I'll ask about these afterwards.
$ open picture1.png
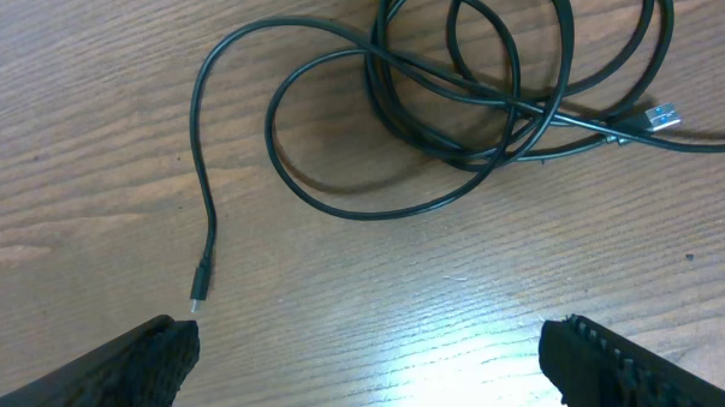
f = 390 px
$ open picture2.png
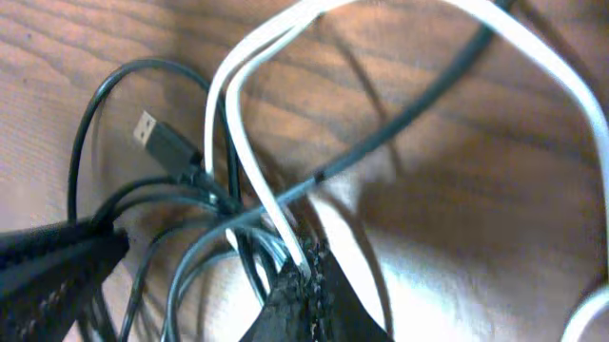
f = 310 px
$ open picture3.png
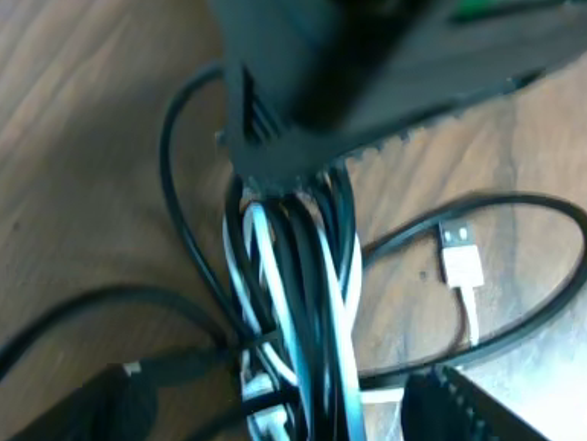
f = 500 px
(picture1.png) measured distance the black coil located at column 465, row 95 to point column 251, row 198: 14.8 cm
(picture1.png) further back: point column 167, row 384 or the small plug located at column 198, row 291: The small plug located at column 198, row 291
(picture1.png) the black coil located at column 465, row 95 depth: 22.9 cm
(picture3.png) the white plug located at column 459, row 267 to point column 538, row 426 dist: 6.4 cm
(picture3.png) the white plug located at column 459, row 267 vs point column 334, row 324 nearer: Point column 334, row 324
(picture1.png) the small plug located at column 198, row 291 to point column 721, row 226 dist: 30.9 cm
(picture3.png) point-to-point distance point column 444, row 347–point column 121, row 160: 16.3 cm
